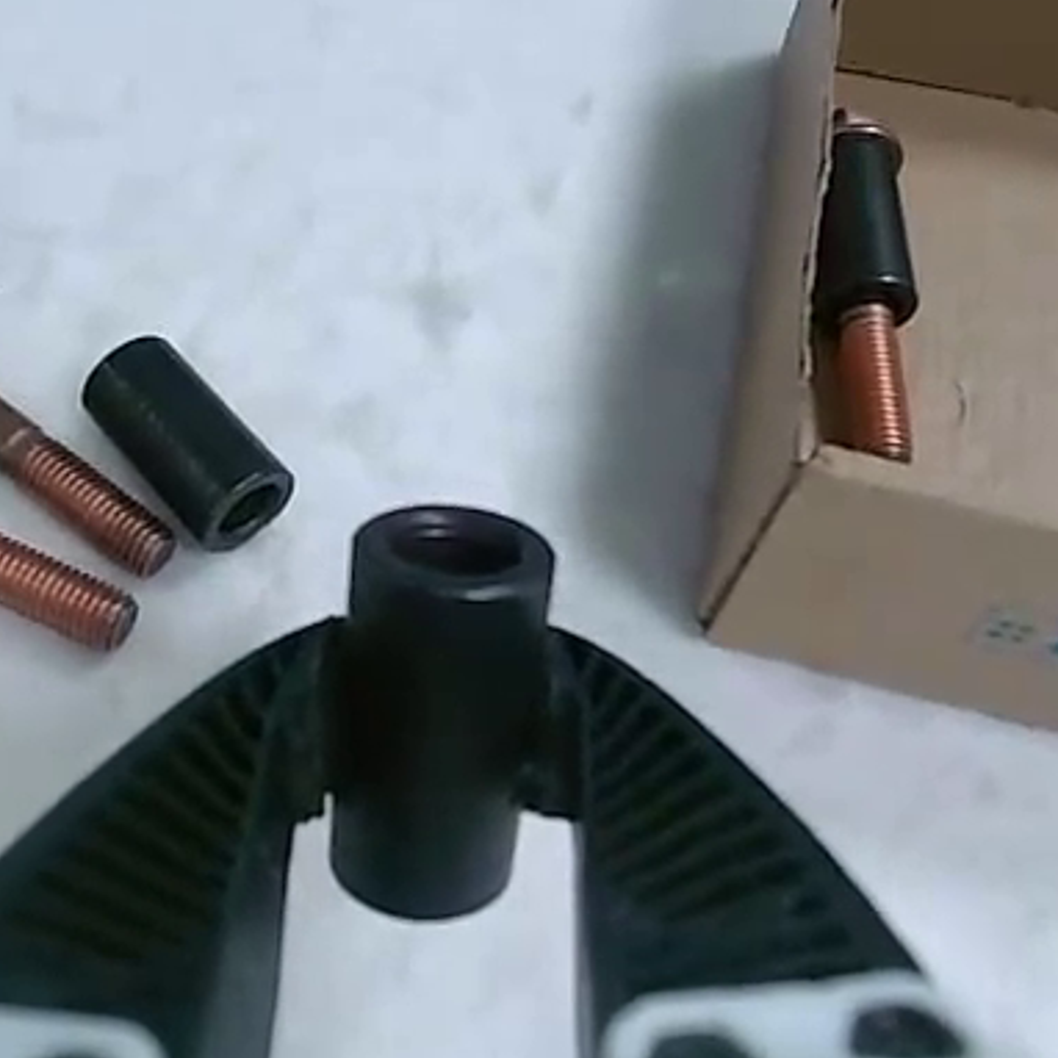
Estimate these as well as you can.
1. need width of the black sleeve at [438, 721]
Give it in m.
Probably around 0.023 meters.
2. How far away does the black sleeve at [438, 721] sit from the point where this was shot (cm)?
Approximately 11.5 centimeters.
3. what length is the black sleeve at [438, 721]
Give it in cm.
Best guess, 4.0 centimeters.
